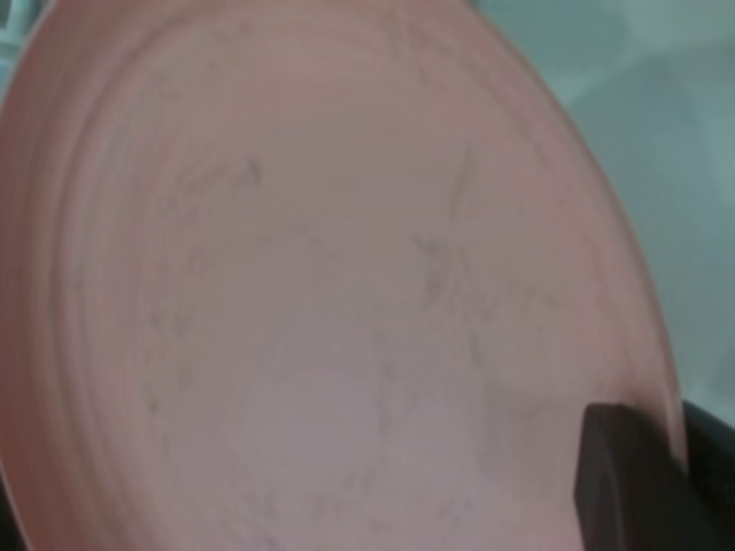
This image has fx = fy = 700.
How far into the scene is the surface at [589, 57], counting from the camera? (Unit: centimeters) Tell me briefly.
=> 26.0 cm or so.
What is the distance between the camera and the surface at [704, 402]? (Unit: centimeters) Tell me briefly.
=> Somewhere near 21.5 cm.
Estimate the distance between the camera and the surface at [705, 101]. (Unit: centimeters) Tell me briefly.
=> About 22.1 cm from the camera.
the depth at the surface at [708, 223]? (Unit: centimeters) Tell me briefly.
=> Roughly 21.8 cm from the viewpoint.
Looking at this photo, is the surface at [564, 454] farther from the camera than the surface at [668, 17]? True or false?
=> False.
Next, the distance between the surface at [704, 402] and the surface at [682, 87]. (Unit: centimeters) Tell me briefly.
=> Approximately 10.0 cm.
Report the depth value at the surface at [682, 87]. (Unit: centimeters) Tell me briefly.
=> Around 22.8 cm.
